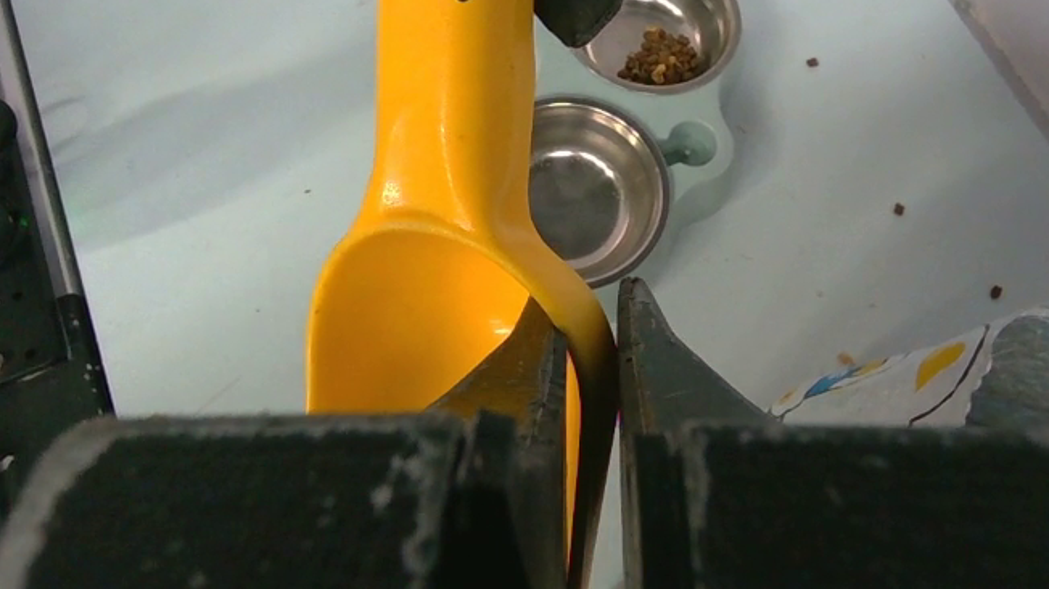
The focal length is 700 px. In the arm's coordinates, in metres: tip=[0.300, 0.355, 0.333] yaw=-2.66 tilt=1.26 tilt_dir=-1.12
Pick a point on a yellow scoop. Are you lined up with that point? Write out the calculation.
Yellow scoop: at (438, 266)
Where the gripper would land if lowered vertically: (550, 421)
Error right in the image ≈ -0.030 m
Error up in the image ≈ -0.003 m
Image right, in the arm's axes = (cos(yaw), sin(yaw)) = (cos(-2.66), sin(-2.66)) = (-0.886, -0.463)
Image up, in the arm's axes = (-sin(yaw), cos(yaw)) = (0.463, -0.886)
Move = error right · image right + error up · image up = -0.030 · (-0.886, -0.463) + (-0.003) · (0.463, -0.886) = (0.025, 0.017) m
Target = tip + move = (0.300, 0.355) + (0.025, 0.017) = (0.325, 0.372) m
Length of the move = √(0.025² + 0.017²) = 0.030 m
Lined up (within 0.02 m)? 0.030 ≥ 0.02, so no
